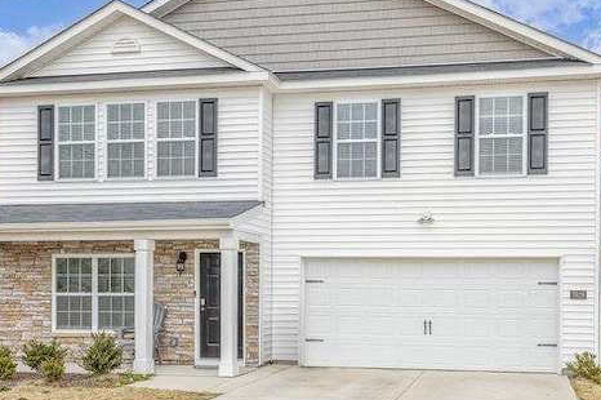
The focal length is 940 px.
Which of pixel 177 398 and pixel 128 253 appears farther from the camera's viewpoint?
pixel 128 253

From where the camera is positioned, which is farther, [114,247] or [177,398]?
[114,247]

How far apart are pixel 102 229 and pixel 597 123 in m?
8.87

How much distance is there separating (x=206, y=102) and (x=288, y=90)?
1.57m

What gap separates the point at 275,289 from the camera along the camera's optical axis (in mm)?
17850

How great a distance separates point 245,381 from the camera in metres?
15.0

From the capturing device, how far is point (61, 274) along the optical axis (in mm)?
17815

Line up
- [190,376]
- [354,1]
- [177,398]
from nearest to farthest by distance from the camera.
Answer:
[177,398], [190,376], [354,1]

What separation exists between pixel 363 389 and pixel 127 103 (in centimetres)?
706

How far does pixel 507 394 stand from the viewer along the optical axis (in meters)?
14.2

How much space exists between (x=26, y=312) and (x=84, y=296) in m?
1.23

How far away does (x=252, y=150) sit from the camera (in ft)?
56.0

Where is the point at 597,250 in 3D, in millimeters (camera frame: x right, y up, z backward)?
(5218, -893, -16722)

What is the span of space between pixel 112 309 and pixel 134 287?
2.93ft

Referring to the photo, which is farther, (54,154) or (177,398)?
(54,154)

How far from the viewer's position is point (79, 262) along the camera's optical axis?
1775cm

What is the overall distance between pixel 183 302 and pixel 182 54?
15.2 feet

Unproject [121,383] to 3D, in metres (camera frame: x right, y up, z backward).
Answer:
(-2.77, -2.85, -14.43)

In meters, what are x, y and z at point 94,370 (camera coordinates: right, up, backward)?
(-3.33, -2.77, -15.06)

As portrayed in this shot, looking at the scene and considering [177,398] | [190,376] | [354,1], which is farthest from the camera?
[354,1]

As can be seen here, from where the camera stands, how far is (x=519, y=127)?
1704 cm

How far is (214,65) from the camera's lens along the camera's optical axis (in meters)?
17.3

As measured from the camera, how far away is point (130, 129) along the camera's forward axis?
17559 millimetres
